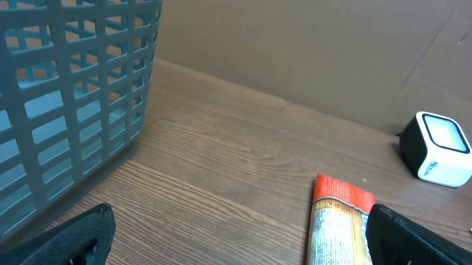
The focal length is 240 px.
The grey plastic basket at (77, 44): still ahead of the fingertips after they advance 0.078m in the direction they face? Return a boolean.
true

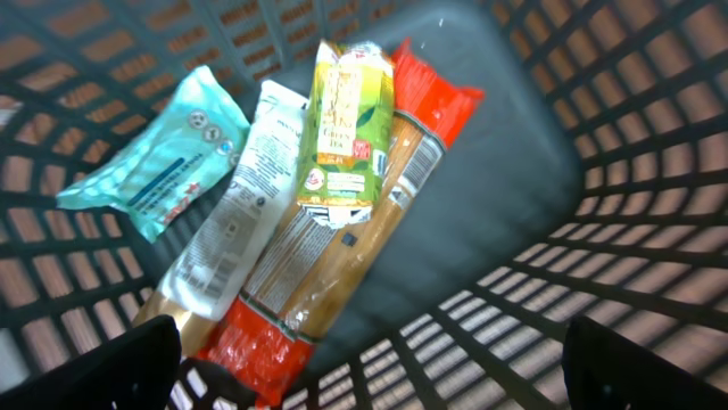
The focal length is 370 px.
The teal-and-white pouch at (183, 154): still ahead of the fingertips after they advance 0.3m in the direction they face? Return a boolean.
false

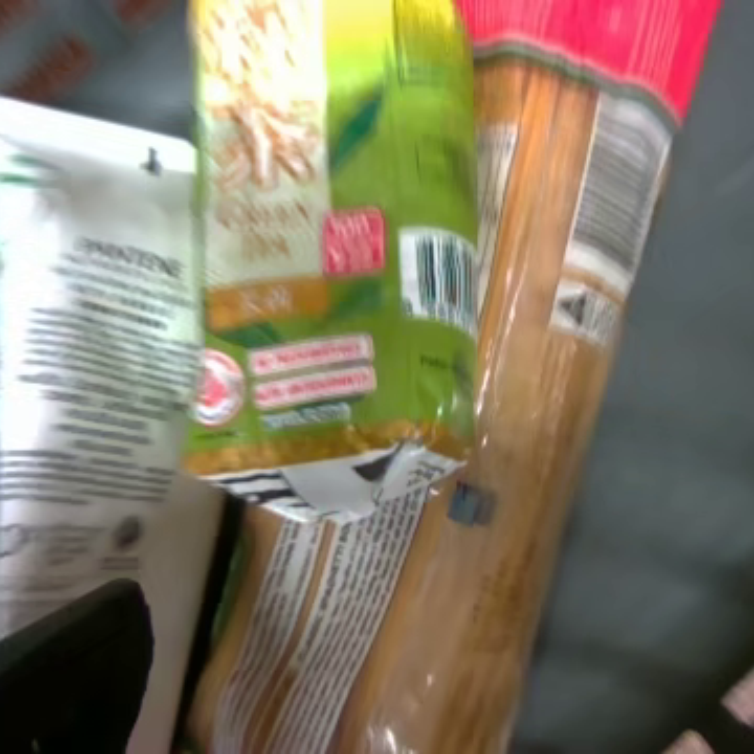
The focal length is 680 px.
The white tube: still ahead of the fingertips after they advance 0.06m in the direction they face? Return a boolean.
true

